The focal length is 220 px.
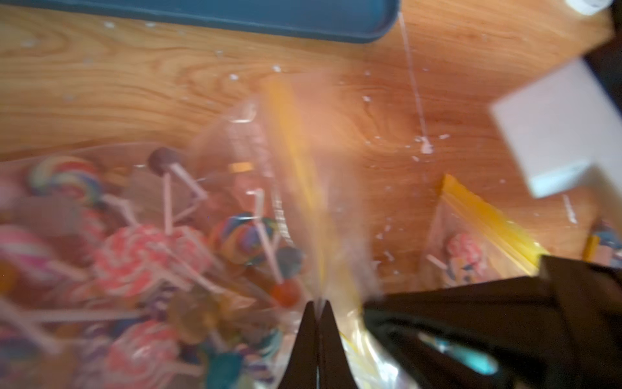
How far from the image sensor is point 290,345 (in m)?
0.112

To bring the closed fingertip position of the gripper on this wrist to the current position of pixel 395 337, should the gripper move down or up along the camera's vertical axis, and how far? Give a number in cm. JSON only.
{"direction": "down", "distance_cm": 2.3}

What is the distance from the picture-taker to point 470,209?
0.548 ft

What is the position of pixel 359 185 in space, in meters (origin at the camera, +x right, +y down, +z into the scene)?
(0.030, -0.001, 0.146)

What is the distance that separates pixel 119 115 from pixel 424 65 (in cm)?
20.6

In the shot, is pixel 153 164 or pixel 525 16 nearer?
pixel 153 164

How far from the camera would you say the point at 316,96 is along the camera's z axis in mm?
144

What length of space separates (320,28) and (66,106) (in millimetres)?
143

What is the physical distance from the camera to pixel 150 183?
0.360 feet

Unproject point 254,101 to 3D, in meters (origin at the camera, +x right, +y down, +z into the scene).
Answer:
(-0.036, -0.049, 0.131)

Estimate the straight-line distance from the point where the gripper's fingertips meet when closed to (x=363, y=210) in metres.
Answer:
0.070

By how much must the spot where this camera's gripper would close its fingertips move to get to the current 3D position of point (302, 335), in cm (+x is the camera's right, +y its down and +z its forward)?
(-0.4, -0.4, -2.2)

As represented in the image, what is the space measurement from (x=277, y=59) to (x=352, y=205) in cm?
10.0

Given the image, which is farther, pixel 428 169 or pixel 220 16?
pixel 428 169

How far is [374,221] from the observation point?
0.480 ft

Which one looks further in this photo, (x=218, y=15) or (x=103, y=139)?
(x=218, y=15)

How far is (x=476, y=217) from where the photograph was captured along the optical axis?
0.168 meters

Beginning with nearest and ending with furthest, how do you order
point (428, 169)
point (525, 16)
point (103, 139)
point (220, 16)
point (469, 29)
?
point (103, 139), point (220, 16), point (428, 169), point (469, 29), point (525, 16)

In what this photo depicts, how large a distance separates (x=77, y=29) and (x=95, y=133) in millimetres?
51

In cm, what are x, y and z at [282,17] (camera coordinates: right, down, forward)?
(-2.1, -10.3, 14.0)

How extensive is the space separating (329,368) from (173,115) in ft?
0.423

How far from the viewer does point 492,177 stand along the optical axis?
184 mm

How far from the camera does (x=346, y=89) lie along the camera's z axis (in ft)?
0.496

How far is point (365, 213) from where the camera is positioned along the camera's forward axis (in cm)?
14.5

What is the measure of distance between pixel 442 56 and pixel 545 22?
6.53 inches

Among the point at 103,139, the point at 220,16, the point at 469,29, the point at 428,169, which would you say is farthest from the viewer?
the point at 469,29

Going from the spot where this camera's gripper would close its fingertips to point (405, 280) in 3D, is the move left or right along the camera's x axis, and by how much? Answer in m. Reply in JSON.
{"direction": "right", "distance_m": 0.061}
